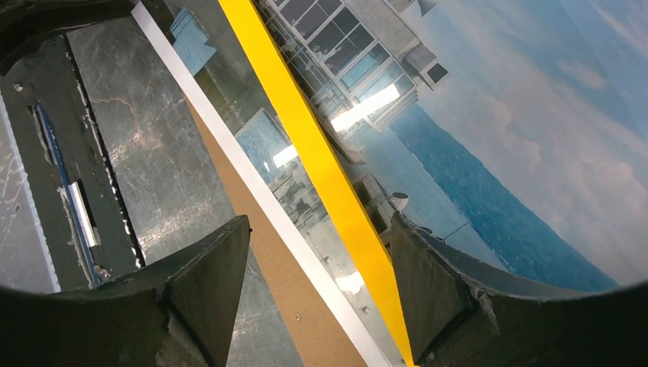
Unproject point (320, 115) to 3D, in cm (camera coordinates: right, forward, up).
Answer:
(-0.1, 23.0, 4.8)

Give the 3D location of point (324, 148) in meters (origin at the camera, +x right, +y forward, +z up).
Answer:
(0.001, 0.208, 0.023)

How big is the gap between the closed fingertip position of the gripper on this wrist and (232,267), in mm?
45

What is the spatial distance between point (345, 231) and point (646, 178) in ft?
0.52

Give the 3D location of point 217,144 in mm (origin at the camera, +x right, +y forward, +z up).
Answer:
(-84, 265, 32)

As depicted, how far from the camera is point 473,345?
2.65 inches

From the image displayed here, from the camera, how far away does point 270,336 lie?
9.94 inches

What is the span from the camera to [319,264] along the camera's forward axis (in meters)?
0.23

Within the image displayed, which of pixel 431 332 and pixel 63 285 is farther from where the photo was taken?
pixel 63 285

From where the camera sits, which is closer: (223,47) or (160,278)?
(160,278)

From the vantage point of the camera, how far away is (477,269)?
0.09 meters

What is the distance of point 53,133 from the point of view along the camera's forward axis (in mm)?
346

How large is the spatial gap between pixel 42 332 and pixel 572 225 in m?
0.22

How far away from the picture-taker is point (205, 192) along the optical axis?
274 mm

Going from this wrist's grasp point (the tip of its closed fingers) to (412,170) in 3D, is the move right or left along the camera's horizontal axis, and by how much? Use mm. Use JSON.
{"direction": "right", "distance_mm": 58}

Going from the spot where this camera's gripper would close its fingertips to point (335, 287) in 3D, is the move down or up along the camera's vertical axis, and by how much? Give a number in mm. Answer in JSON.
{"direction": "down", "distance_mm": 54}

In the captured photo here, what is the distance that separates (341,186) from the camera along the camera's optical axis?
0.21m

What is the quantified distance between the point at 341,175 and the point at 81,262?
0.29 m

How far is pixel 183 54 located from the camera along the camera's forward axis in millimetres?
275

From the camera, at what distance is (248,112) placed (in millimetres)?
252

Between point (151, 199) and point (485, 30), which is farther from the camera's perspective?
point (151, 199)

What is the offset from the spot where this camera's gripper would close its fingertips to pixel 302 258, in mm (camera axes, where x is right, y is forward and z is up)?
(-13, 88, -36)

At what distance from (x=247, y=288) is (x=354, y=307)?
8.9cm

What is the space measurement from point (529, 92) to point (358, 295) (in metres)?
0.16

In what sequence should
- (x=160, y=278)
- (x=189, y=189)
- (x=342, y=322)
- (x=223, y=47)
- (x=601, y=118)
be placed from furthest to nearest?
1. (x=189, y=189)
2. (x=223, y=47)
3. (x=342, y=322)
4. (x=601, y=118)
5. (x=160, y=278)

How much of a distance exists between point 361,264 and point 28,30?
0.31m

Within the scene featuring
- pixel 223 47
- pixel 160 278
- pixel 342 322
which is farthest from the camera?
pixel 223 47
